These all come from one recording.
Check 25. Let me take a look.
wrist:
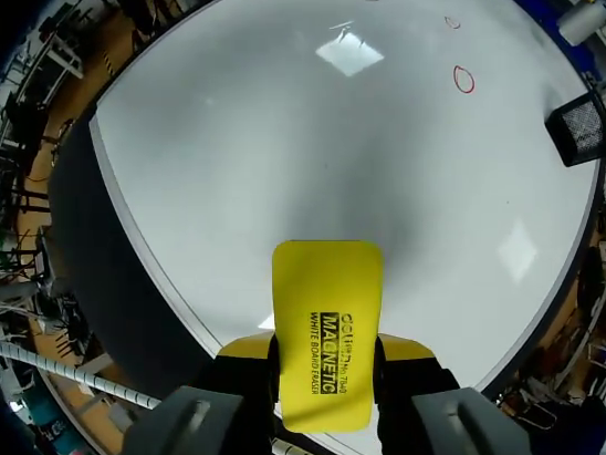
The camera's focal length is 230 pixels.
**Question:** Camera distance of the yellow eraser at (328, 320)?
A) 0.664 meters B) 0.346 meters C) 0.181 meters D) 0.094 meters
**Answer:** D) 0.094 meters

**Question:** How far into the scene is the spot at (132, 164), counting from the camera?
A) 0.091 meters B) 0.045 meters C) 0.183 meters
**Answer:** C) 0.183 meters

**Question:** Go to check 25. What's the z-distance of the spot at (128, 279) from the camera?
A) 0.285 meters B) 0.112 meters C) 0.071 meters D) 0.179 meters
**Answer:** D) 0.179 meters

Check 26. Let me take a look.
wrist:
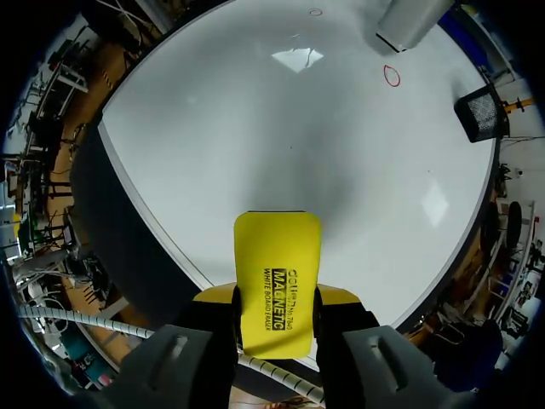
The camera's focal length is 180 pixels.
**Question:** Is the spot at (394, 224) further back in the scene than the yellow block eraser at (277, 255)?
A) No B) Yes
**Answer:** B) Yes

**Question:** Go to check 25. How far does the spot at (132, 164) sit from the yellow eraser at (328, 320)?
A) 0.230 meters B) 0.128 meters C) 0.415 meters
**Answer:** A) 0.230 meters

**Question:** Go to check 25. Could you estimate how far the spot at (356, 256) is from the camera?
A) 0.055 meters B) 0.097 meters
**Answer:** B) 0.097 meters

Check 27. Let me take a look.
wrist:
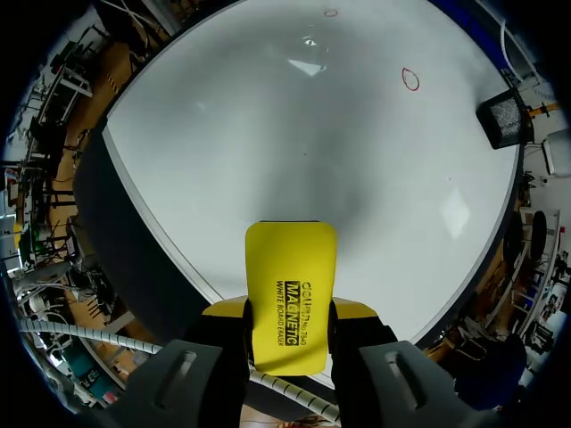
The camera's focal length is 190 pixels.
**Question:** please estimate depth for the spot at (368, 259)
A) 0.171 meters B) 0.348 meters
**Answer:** A) 0.171 meters

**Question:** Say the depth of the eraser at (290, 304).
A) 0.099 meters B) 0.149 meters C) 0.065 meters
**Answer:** A) 0.099 meters

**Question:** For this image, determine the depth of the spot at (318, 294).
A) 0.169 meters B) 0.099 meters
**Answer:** B) 0.099 meters

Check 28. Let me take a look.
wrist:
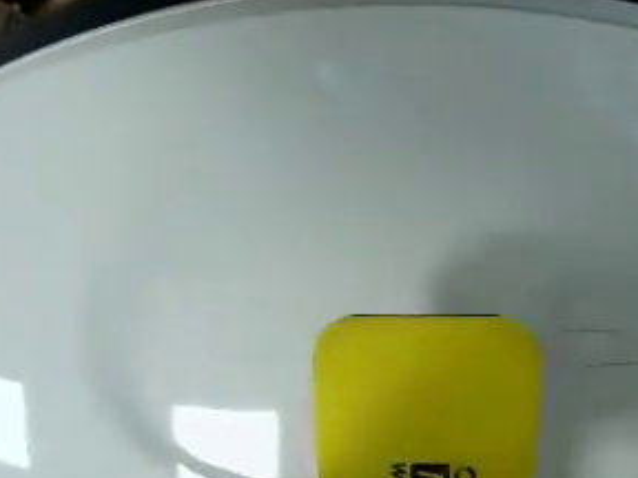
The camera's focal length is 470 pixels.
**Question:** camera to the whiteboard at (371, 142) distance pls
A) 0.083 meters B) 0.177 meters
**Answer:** B) 0.177 meters

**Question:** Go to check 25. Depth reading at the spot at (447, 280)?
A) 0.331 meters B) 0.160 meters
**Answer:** B) 0.160 meters

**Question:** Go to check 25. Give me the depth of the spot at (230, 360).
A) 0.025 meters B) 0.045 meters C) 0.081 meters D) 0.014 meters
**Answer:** C) 0.081 meters

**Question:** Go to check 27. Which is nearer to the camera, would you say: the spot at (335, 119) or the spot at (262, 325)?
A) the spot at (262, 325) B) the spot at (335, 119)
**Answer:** A) the spot at (262, 325)

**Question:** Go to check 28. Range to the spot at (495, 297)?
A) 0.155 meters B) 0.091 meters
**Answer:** A) 0.155 meters

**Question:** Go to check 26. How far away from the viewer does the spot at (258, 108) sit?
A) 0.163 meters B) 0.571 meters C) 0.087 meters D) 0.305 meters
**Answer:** A) 0.163 meters

